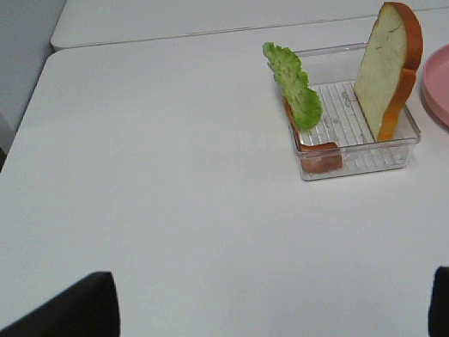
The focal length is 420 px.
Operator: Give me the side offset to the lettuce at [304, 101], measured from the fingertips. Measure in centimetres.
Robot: Right 4.3 centimetres
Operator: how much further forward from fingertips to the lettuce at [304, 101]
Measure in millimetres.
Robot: 403 millimetres
